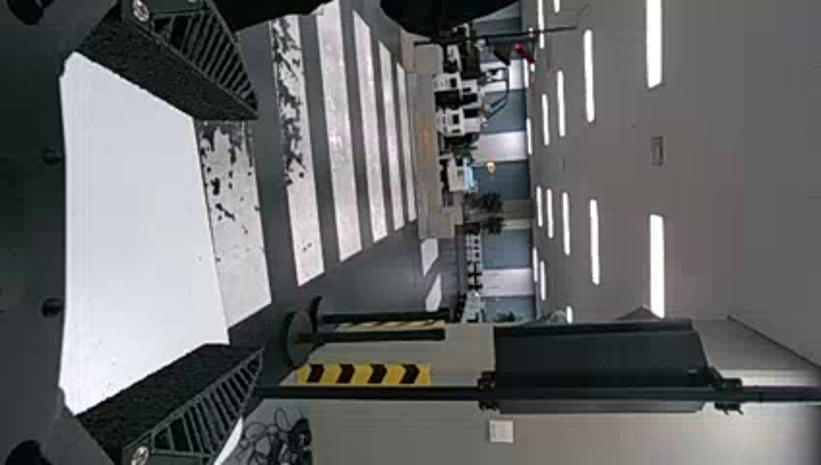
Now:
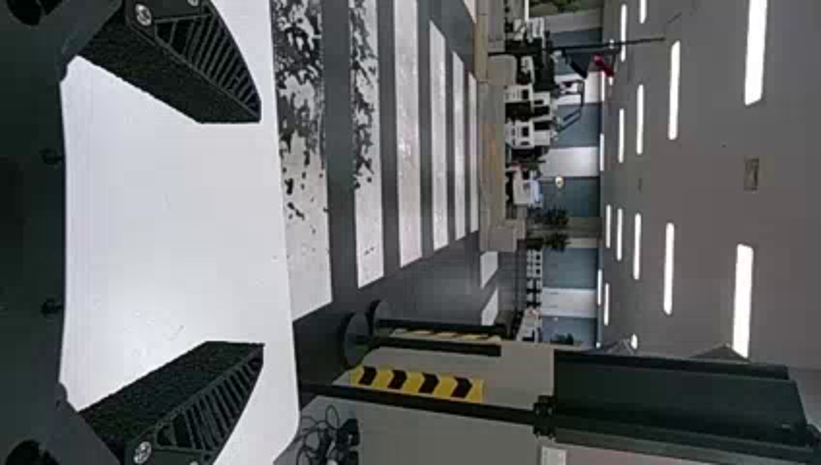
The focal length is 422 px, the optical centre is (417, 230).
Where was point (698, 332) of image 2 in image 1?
[622, 298]
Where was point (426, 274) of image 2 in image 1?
[368, 266]
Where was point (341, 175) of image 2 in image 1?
[272, 172]
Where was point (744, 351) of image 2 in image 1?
[660, 310]
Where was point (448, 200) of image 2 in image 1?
[384, 191]
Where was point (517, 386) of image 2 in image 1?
[462, 366]
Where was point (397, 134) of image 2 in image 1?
[328, 127]
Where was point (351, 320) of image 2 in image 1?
[293, 319]
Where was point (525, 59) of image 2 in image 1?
[451, 48]
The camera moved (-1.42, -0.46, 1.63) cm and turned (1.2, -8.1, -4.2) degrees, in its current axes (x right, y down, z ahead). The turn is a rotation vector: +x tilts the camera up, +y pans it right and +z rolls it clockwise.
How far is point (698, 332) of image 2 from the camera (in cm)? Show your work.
Match in image 1: (622, 298)
Lens distortion: small
Without the rotation = (622, 298) rotated by (-1.2, 8.1, 4.2) degrees = (696, 332)
Parallax in x = 696 − 698 = -2 px, too small to triangulate
Depth ≈ 454.5 cm
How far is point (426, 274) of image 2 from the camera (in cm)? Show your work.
Match in image 1: (368, 266)
Lens distortion: small
Without the rotation = (368, 266) rotated by (-1.2, 8.1, 4.2) degrees = (425, 273)
Parallax in x = 425 − 426 = -1 px, too small to triangulate
Depth ≈ 398.9 cm
